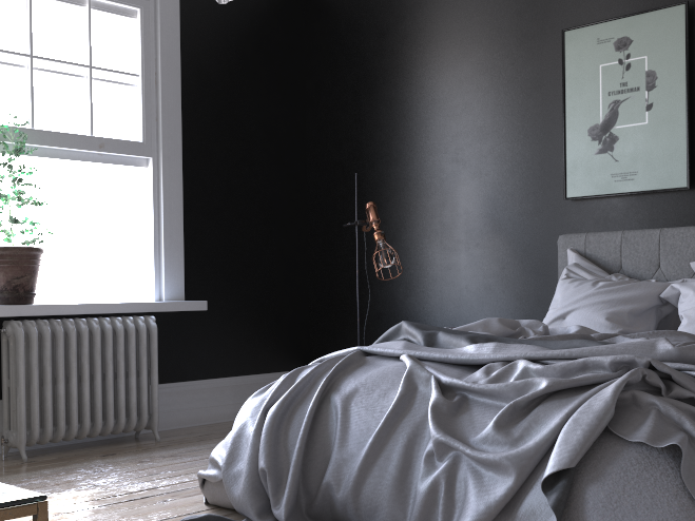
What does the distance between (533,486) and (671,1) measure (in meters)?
3.75

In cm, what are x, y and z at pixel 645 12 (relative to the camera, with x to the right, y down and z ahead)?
(176, -146, 575)

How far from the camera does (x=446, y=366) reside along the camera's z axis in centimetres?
375

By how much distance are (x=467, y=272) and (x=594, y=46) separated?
169 cm

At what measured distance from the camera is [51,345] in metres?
5.45

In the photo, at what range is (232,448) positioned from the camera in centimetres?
384

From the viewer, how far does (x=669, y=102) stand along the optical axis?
5646mm

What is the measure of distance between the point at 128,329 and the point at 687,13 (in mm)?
3828

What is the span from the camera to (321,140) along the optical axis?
757 cm

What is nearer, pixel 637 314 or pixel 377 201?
pixel 637 314

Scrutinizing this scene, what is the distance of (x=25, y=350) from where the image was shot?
543 cm

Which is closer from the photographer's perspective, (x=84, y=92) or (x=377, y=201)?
(x=84, y=92)

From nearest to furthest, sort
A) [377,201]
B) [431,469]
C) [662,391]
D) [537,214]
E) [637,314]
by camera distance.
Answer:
[662,391] < [431,469] < [637,314] < [537,214] < [377,201]

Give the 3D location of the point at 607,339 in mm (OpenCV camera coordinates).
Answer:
(1226, 374, 4505)

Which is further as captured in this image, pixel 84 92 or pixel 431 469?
pixel 84 92

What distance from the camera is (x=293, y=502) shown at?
137 inches

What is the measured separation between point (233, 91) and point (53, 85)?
1.61 meters

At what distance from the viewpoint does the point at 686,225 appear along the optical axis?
561 cm

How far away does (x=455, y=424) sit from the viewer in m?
3.31

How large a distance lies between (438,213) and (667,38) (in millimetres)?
1908

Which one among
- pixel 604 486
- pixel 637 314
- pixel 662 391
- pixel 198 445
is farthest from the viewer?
pixel 198 445

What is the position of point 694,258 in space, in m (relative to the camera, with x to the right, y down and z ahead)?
(1.94, 0.00, 5.40)

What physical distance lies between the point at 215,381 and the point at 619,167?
317cm
